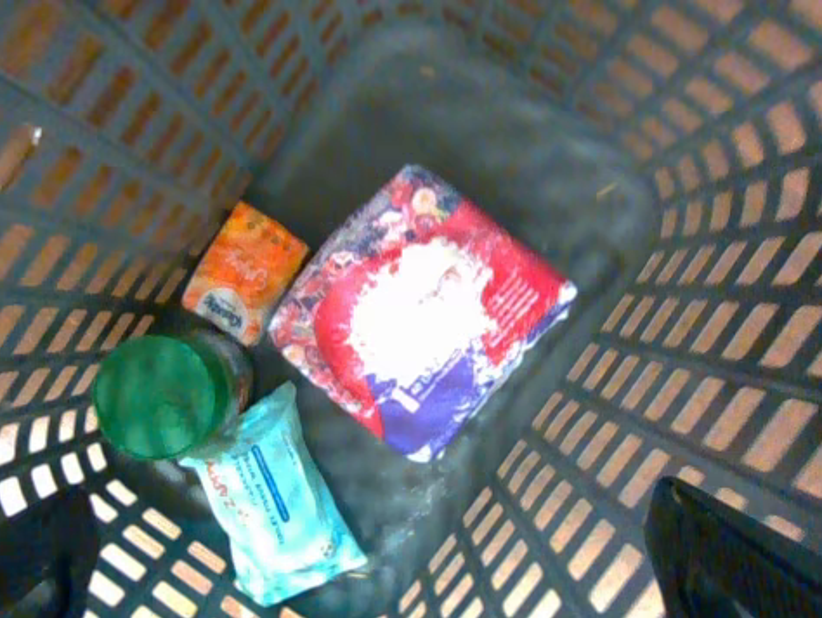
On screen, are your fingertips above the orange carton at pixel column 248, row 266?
No.
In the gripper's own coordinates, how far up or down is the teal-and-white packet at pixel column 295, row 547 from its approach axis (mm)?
Shift 201 mm down.
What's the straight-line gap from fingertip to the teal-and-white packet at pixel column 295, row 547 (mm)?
About 267 mm straight-line.
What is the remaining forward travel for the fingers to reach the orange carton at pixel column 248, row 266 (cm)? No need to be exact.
Close to 25 cm.
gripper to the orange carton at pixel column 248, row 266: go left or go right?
Pretty sure it's left.
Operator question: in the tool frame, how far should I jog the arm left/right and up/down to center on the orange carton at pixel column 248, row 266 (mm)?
It's 77 mm left and 53 mm down.
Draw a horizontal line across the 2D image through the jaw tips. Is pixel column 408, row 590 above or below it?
In the 2D image, pixel column 408, row 590 is below the jaw tips.
